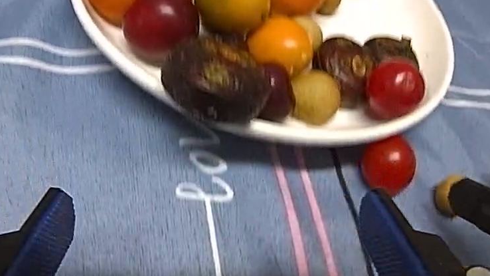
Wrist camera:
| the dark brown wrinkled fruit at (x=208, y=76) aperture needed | 0.042 meters |
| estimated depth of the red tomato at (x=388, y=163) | 0.182 meters |
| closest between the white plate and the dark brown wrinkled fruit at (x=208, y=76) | the dark brown wrinkled fruit |
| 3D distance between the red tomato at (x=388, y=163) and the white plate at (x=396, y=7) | 0.158 meters |
